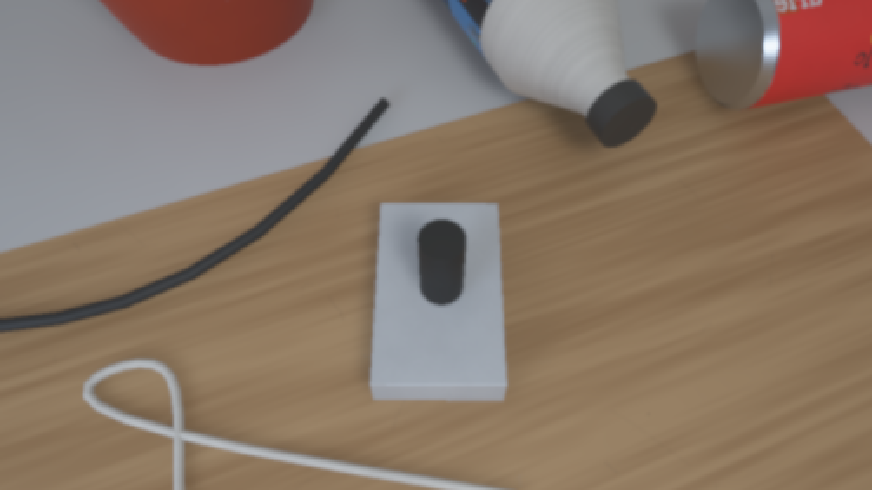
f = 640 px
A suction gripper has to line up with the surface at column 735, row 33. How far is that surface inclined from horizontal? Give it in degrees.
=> 90 deg
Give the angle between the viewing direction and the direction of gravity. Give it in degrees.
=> 33 deg
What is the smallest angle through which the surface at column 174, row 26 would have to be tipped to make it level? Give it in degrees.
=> 75 deg
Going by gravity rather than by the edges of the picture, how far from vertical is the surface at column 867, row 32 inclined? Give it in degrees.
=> 36 deg
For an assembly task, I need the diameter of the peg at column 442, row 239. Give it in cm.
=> 2 cm
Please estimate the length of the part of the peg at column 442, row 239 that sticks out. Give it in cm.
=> 4 cm
